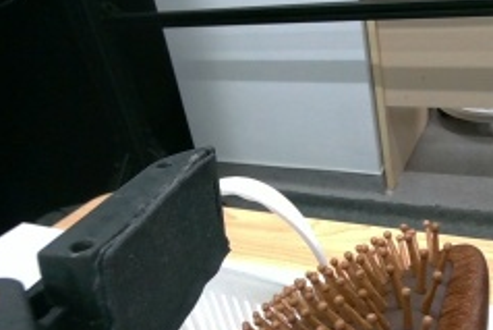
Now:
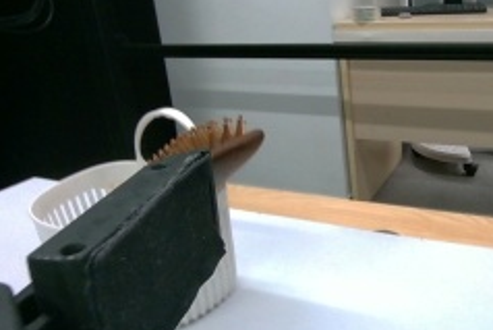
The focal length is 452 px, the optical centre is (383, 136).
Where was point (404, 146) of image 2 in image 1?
[430, 106]
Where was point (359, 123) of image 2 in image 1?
[391, 89]
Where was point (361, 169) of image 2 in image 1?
[393, 139]
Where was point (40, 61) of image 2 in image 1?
[16, 40]
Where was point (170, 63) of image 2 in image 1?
[170, 33]
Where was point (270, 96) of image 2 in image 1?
[286, 63]
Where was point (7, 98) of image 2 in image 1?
out of view
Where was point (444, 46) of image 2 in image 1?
out of view
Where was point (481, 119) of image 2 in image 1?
out of view
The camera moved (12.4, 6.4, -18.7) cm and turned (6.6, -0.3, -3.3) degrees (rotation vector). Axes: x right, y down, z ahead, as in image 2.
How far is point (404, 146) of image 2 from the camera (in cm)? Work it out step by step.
Same point in image 1: (430, 106)
Lens distortion: small
With the camera's turn undone = (430, 106) rotated by (-6.6, 0.3, 3.3) degrees = (433, 161)
Disparity in x = 433 − 404 = 29 px
Pixels from centre = 433 − 383 = 50 px
Depth = (focal length × move right − pixels from centre × move ahead) ÷ disparity = (452 × 12.4 − 50 × (-18.7)) ÷ 29 = (5604.8 − (-935)) ÷ 29 = 6539.8 ÷ 29 = 225.5 cm
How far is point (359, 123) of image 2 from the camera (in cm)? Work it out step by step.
Same point in image 1: (391, 89)
Lens distortion: small
With the camera's turn undone = (391, 89) rotated by (-6.6, 0.3, 3.3) degrees = (395, 142)
Disparity in x = 395 − 359 = 36 px
Pixels from centre = 395 − 383 = 12 px
Depth = (focal length × move right − pixels from centre × move ahead) ÷ disparity = (452 × 12.4 − 12 × (-18.7)) ÷ 36 = (5604.8 − (-224.4)) ÷ 36 = 5829.2 ÷ 36 = 161.9 cm
